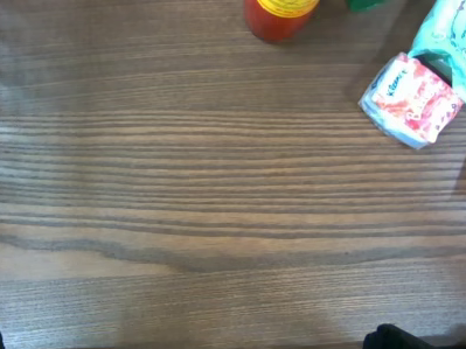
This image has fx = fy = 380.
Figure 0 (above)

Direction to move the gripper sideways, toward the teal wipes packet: right.
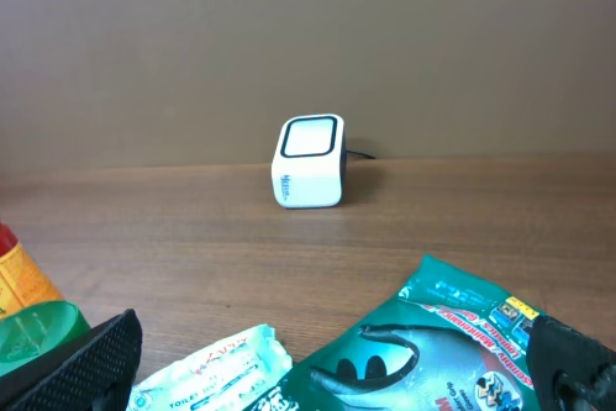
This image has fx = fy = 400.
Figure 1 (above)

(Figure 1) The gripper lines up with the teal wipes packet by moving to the right.
